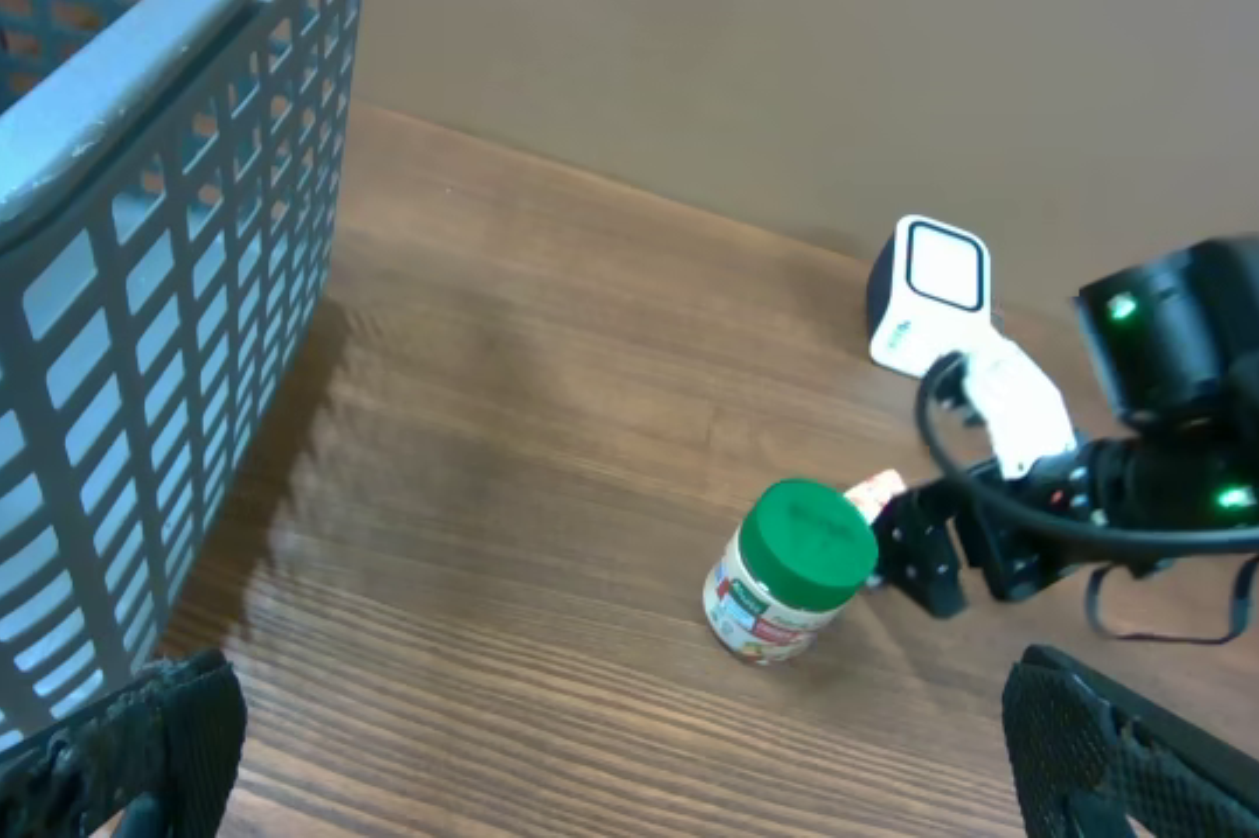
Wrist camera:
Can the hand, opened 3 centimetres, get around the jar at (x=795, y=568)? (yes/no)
no

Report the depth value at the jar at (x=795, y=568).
36.2 centimetres

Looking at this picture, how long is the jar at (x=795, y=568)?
10.1 centimetres

